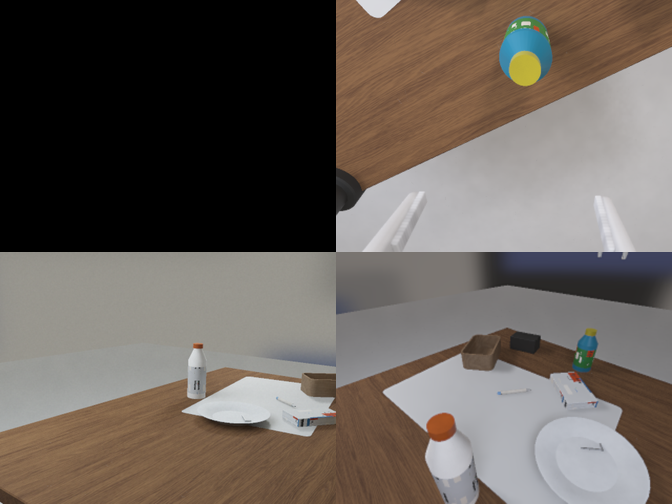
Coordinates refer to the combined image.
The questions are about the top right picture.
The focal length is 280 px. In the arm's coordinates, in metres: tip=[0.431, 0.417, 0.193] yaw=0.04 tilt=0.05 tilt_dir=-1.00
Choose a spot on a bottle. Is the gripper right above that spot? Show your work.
Bottle: at (526, 51)
Spot straight below the gripper: (522, 67)
Gap right in the image ≈ 0.003 m
Gap up in the image ≈ 0.012 m
Image right, in the arm's axes = (cos(yaw), sin(yaw)) = (cos(0.04), sin(0.04)) = (0.999, 0.040)
Image up, in the arm's axes = (-sin(yaw), cos(yaw)) = (-0.040, 0.999)
Move = gap right × image right + gap up × image up = 0.003 × (0.999, 0.040) + 0.012 × (-0.040, 0.999) = (0.003, 0.012) m
Goal = tip + move = (0.431, 0.417) + (0.003, 0.012) = (0.434, 0.429) m
Length of the move = √(0.003² + 0.012²) = 0.012 m
Lined up (within 0.02 m)? 0.012 < 0.02, so yes
